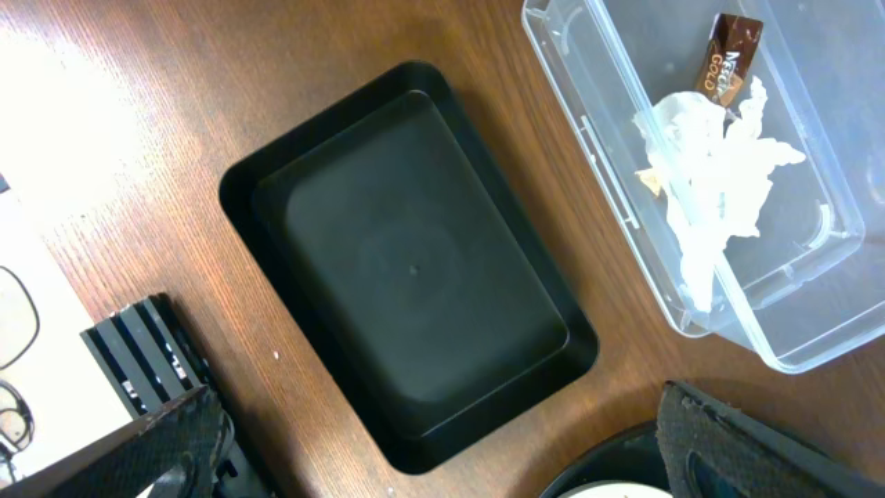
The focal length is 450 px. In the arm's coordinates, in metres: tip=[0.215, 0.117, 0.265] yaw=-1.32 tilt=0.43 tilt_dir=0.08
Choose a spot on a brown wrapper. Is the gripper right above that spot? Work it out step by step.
Brown wrapper: pixel (736, 33)
Going straight down, the gripper lands at: (416, 280)
Error right in the picture ≈ 0.253 m
Error up in the picture ≈ 0.199 m
Picture right, in the arm's axes = (cos(yaw), sin(yaw)) = (cos(-1.32), sin(-1.32)) = (0.248, -0.969)
Picture up, in the arm's axes = (-sin(yaw), cos(yaw)) = (0.969, 0.248)
Move = error right * picture right + error up * picture up = 0.253 * (0.248, -0.969) + 0.199 * (0.969, 0.248) = (0.256, -0.196) m
Target = tip + move = (0.215, 0.117) + (0.256, -0.196) = (0.471, -0.079) m
Length of the move = sqrt(0.256^2 + (-0.196)^2) = 0.322 m
Lined up (within 0.02 m)? 0.322 >= 0.02, so no
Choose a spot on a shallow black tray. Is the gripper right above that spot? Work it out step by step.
Shallow black tray: pixel (369, 205)
Going straight down, the gripper lands at: (416, 280)
Error right in the picture ≈ -0.038 m
Error up in the picture ≈ 0.060 m
Picture right, in the arm's axes = (cos(yaw), sin(yaw)) = (cos(-1.32), sin(-1.32)) = (0.248, -0.969)
Picture up, in the arm's axes = (-sin(yaw), cos(yaw)) = (0.969, 0.248)
Move = error right * picture right + error up * picture up = -0.038 * (0.248, -0.969) + 0.060 * (0.969, 0.248) = (0.049, 0.052) m
Target = tip + move = (0.215, 0.117) + (0.049, 0.052) = (0.264, 0.169) m
Length of the move = sqrt(0.049^2 + 0.052^2) = 0.071 m
Lined up (within 0.02 m)? 0.071 >= 0.02, so no
